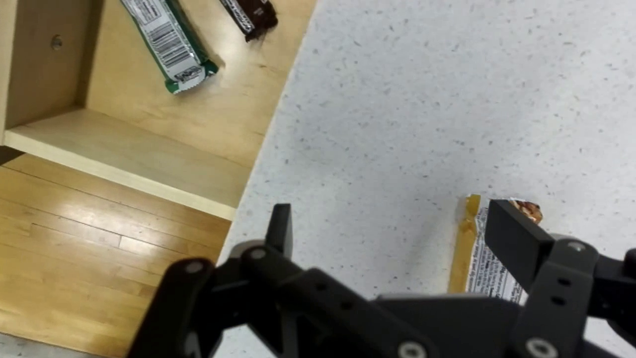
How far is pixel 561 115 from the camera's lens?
21.2 cm

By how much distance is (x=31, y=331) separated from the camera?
1370 millimetres

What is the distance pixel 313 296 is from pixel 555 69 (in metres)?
0.195

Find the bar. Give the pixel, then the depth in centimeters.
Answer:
[462, 258], 23.7 centimeters

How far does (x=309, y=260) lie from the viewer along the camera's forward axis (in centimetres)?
24.6

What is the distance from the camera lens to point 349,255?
24.5 centimetres

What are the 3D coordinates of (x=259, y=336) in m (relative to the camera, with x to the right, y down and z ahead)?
(-0.019, 0.049, 0.114)

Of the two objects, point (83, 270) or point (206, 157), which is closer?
point (206, 157)

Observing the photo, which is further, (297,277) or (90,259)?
(90,259)

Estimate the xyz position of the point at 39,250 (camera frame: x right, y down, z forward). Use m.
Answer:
(-0.943, 0.241, 1.226)

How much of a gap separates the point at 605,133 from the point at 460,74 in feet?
0.321

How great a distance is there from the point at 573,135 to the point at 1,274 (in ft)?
5.482

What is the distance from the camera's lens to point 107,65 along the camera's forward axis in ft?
1.115

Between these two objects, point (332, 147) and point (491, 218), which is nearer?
point (491, 218)

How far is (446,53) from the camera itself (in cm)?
19.8

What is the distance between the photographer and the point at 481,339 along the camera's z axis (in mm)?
84

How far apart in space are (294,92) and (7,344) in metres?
1.766

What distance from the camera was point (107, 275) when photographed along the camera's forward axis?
127.0 centimetres
